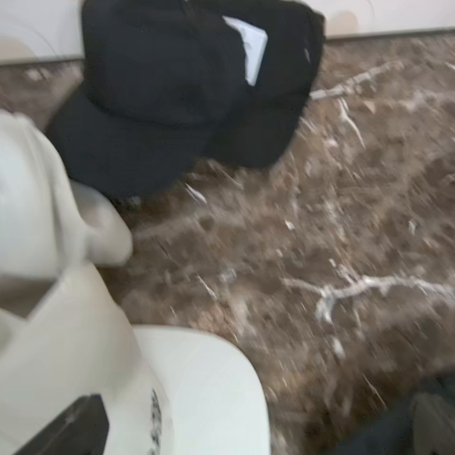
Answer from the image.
Quick one, camera's view: which side of the white brim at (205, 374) is farther from the gripper, right or left?
=> left
Would it be wrong to say the gripper is to the left of the white brim in the wrist camera image?
=> yes
